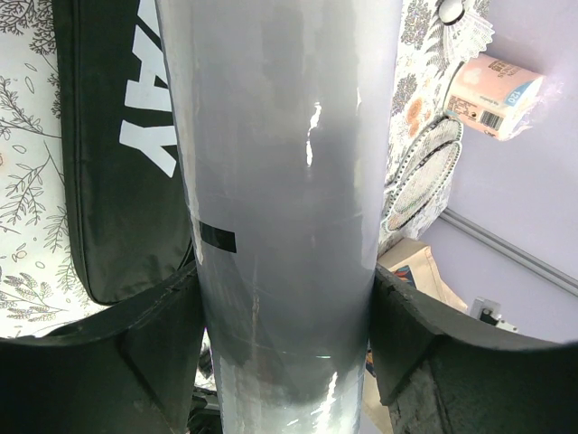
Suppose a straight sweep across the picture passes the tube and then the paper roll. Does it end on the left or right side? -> Right.
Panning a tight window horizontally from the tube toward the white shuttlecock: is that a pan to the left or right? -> Right.
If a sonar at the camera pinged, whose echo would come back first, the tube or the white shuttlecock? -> The tube.
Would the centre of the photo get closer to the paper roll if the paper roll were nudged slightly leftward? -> Yes.
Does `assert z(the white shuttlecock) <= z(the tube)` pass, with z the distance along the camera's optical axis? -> No.
